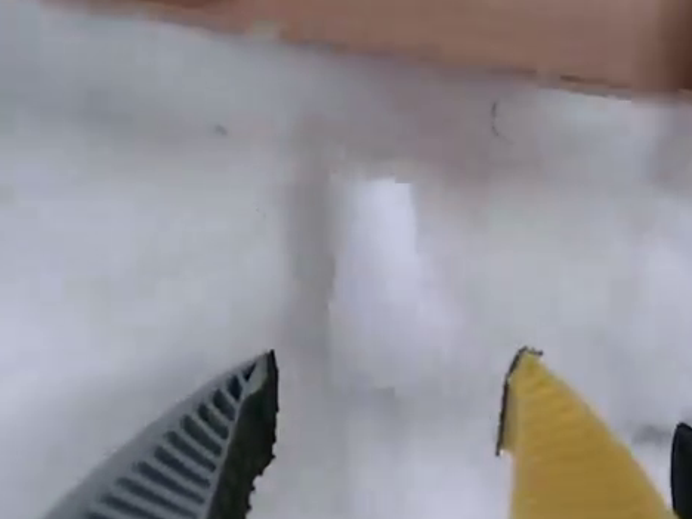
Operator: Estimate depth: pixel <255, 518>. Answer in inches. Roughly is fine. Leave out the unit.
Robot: 7
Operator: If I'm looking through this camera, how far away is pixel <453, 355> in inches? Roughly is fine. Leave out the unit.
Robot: 7
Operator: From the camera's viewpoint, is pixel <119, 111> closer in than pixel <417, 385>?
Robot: Yep
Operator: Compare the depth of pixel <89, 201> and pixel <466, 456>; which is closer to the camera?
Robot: pixel <89, 201>
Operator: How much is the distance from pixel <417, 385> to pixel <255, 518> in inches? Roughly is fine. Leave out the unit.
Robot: 2
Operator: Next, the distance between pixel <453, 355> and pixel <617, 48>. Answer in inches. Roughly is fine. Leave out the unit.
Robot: 3
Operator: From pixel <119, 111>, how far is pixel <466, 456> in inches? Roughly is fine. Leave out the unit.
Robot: 5
